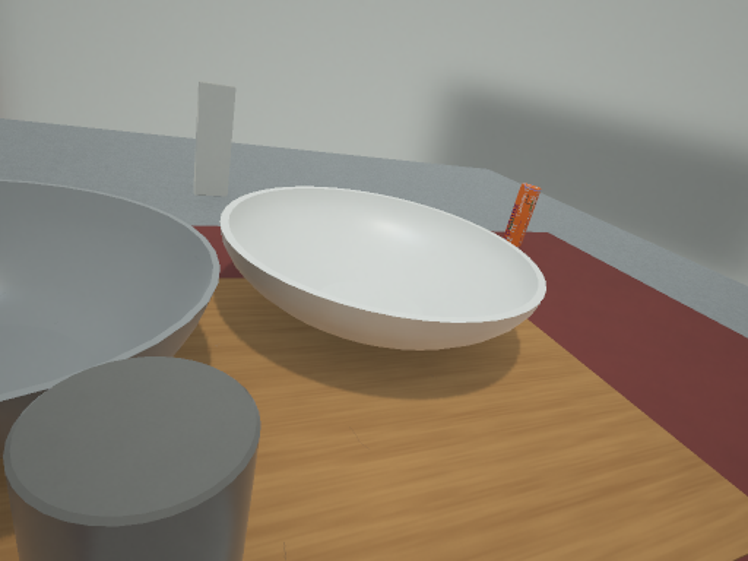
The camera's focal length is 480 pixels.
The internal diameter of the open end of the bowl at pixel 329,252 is 20.2cm.
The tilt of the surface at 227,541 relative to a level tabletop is 90°.
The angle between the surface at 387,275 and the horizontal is 26°.
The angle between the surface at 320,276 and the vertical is 65°.
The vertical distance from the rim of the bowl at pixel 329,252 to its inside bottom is 5.4cm.
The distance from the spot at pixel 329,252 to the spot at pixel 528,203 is 26.3cm.
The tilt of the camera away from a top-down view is 65°.
